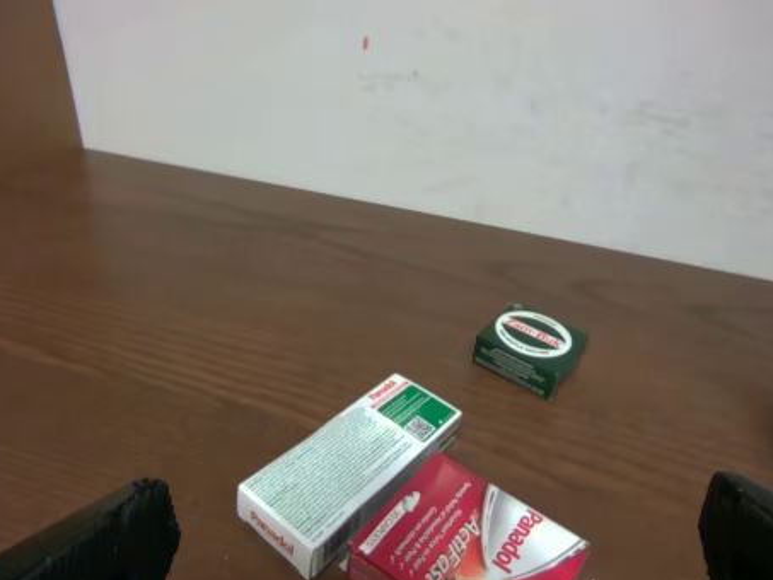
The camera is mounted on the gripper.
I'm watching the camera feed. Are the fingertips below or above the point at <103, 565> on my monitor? In the image, the fingertips are above the point at <103, 565>.
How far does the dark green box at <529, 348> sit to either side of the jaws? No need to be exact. The lateral move that lines the hand up with the dark green box at <529, 348> is 7 cm to the right.
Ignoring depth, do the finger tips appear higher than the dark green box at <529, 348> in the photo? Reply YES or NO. NO.
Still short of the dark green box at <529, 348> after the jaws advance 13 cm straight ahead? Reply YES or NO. YES
